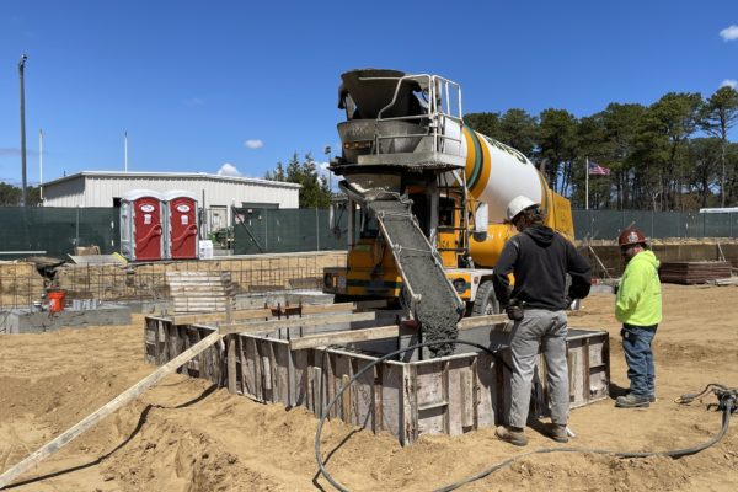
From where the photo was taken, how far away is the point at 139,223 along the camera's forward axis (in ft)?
74.4

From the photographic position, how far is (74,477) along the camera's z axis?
18.5 ft

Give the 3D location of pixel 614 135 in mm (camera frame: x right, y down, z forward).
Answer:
(24555, -11016, 64375)

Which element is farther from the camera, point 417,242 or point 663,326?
point 663,326

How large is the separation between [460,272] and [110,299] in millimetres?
9795

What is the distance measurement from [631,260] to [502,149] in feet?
16.5

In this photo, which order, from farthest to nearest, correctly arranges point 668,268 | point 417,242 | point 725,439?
point 668,268 > point 417,242 > point 725,439

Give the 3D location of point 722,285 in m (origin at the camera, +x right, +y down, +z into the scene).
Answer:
(12.02, 1.36, 21.86)

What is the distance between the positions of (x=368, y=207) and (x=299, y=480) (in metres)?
4.97

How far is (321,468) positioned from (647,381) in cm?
386

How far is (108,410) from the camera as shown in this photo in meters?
5.39

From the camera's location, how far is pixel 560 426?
553 centimetres

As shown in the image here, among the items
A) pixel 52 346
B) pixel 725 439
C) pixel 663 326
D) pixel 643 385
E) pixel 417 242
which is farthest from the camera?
pixel 663 326

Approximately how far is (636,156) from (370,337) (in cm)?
5977

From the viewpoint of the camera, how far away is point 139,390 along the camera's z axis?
18.8 feet

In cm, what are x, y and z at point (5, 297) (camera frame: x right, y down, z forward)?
(-977, 137, 1730)

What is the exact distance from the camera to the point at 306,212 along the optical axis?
2964cm

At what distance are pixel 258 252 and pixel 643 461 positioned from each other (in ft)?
78.9

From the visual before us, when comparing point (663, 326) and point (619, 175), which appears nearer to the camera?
point (663, 326)

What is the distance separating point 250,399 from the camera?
6.95 meters

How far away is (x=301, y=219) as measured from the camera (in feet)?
96.6

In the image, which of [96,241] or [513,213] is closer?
[513,213]

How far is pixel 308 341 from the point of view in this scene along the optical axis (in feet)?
19.4
